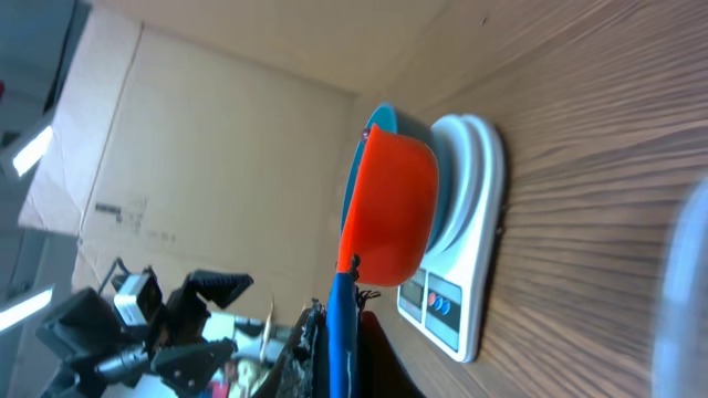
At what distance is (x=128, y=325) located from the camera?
0.39 meters

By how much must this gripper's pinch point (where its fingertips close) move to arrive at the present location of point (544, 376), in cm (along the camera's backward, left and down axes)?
(-13.1, -12.3, 7.9)

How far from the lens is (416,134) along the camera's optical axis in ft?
0.99

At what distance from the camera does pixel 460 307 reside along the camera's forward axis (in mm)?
297

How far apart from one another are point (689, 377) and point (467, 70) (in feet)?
1.19

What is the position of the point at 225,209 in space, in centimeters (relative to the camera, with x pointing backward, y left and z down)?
(-106.6, 37.3, 3.7)

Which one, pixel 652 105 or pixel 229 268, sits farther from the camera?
pixel 229 268

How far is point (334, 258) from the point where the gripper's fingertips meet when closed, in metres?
0.81

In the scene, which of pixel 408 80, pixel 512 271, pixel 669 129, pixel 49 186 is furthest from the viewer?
pixel 49 186

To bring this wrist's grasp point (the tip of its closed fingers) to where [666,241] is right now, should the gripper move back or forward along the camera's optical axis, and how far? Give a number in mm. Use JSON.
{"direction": "forward", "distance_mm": 82}

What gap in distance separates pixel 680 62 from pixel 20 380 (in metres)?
4.16

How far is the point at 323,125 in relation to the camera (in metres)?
1.12

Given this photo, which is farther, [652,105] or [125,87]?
[125,87]

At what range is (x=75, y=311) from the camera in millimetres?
401

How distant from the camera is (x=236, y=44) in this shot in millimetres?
936

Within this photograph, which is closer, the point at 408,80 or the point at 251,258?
the point at 408,80

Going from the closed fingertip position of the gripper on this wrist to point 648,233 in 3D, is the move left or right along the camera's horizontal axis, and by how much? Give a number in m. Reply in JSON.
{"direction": "right", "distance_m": 0.156}

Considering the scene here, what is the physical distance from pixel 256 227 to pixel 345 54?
567 mm

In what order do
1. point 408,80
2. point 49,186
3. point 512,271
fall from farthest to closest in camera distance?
point 49,186 → point 408,80 → point 512,271

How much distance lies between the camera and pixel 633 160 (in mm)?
203

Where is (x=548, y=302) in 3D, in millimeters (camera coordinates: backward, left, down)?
(-237, -131, 70)

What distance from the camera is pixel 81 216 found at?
978mm

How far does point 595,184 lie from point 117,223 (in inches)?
44.11

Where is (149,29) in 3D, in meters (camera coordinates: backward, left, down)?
(-0.985, 0.556, -0.465)

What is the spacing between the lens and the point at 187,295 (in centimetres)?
44.9

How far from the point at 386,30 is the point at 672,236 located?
1.990 feet

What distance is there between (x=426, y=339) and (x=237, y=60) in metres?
0.96
